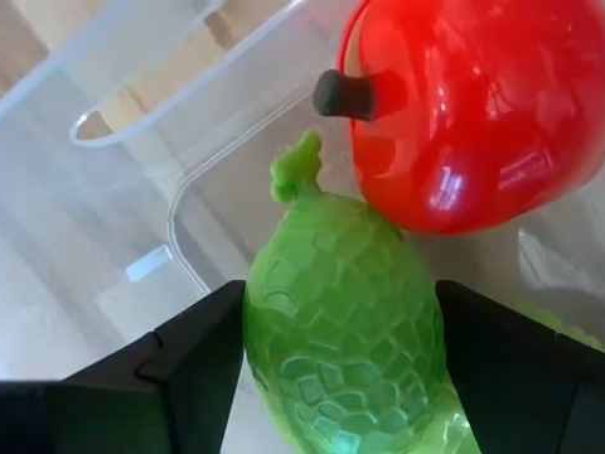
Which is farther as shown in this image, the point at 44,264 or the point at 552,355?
the point at 44,264

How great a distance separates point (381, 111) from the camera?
0.086 meters

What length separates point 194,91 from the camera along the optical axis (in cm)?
12.8

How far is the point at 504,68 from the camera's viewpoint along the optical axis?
0.073m

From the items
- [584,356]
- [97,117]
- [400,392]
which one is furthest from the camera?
[97,117]

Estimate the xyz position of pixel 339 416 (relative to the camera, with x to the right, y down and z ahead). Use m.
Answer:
(0.008, 0.040, 0.085)

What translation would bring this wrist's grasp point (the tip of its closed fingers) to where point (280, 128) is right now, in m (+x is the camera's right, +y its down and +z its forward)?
(-0.020, -0.051, 0.020)

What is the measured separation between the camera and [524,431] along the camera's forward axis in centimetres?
6.9

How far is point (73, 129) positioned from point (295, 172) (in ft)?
0.251

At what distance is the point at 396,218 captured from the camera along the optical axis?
9.4 cm

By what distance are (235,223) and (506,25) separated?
0.093m

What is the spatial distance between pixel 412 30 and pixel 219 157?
0.240 feet

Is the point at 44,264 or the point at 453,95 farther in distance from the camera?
the point at 44,264

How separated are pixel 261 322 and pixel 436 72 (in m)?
0.062

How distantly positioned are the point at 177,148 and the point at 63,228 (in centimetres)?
4.8

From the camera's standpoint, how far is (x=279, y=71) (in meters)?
0.126

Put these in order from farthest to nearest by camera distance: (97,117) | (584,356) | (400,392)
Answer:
(97,117) → (400,392) → (584,356)

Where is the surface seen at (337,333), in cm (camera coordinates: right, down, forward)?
(0.7, 2.2, 8.4)

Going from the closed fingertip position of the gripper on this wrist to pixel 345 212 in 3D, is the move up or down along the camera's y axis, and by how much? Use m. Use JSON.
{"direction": "up", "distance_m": 0.024}

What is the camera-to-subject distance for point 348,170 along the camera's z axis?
12.2 cm

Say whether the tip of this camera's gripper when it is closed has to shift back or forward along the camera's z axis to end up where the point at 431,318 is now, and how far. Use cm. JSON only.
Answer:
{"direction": "back", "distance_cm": 1.8}

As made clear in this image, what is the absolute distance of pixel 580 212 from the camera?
4.87 inches

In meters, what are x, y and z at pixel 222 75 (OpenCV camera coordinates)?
(-0.025, -0.047, 0.126)

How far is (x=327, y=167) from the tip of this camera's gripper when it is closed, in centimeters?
4.0

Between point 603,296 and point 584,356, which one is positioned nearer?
point 584,356

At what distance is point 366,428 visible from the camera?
0.086m

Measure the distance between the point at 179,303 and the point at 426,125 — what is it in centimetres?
10.2
